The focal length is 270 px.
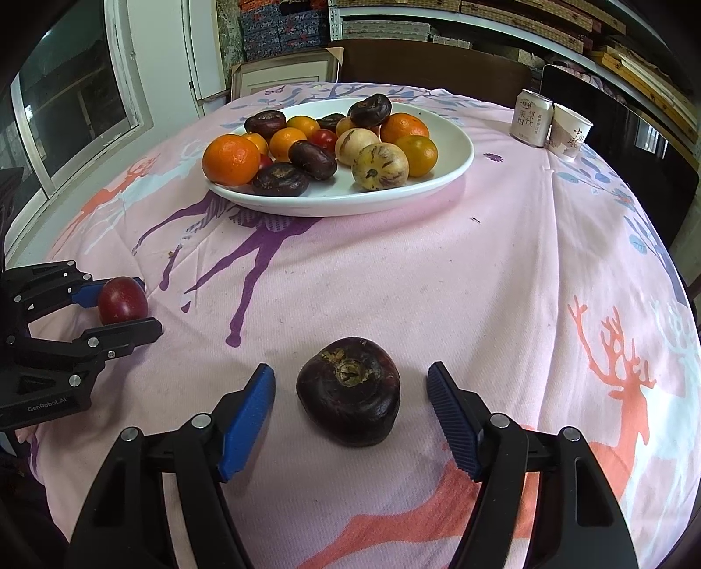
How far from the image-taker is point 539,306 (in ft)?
0.453

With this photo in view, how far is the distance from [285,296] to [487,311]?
0.117 metres

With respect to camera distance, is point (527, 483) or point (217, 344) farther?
point (217, 344)

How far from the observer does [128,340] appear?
0.360 feet

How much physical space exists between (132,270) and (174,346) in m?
0.108

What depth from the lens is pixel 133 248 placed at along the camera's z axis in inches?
7.47

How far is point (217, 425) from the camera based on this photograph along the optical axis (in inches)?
2.84

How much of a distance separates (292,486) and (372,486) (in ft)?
0.109

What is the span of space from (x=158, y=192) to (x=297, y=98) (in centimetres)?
35.8

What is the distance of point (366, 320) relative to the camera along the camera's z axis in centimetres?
14.1

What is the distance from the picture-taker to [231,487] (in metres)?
0.088

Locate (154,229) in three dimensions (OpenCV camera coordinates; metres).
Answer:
(-0.192, -0.067, 0.204)

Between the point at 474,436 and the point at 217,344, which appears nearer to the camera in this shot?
the point at 474,436

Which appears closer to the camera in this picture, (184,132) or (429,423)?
(429,423)

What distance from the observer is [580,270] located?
0.497 feet

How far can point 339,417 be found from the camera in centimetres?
9.5

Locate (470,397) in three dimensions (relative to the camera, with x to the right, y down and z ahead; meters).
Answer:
(0.043, 0.036, 0.087)

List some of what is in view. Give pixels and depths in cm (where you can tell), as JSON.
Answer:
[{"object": "paper cup", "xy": [570, 131]}, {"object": "plum", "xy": [122, 300], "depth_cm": 12.0}, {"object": "dark purple fruit", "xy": [348, 392], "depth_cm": 10.0}, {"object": "drink can", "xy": [532, 116], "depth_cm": 27.2}, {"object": "white plate", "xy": [351, 210], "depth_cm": 16.2}]
